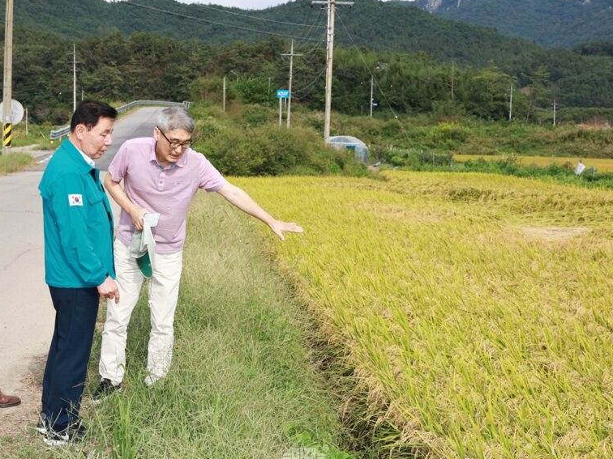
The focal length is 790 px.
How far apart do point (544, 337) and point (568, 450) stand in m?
1.53

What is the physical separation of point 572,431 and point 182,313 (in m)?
3.22

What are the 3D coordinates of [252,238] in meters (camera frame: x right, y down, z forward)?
(-0.69, 0.11, 10.09)

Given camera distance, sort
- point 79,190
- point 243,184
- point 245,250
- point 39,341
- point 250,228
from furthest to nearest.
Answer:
point 243,184 > point 250,228 > point 245,250 > point 39,341 > point 79,190

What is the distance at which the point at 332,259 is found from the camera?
23.4 feet

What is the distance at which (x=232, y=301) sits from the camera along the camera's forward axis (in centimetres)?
594

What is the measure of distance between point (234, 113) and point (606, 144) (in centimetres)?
2939

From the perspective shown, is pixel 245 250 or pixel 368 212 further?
pixel 368 212

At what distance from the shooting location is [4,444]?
12.8 ft

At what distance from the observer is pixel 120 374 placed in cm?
447

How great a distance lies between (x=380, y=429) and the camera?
3861 mm

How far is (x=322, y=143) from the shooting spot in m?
27.5

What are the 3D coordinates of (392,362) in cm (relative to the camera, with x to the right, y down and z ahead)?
(45, 70, 413)

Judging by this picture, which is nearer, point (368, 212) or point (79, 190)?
point (79, 190)

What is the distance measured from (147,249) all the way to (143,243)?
0.04 metres

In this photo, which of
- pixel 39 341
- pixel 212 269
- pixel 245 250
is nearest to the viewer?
pixel 39 341

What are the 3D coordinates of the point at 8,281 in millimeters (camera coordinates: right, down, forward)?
(-3046, 530, 8017)

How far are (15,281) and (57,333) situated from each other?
14.4 feet

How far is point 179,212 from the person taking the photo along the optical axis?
4604mm

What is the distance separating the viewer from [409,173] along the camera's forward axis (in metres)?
27.6

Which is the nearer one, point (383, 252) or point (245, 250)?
point (383, 252)

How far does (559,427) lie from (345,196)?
37.9ft

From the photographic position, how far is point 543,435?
3126 mm
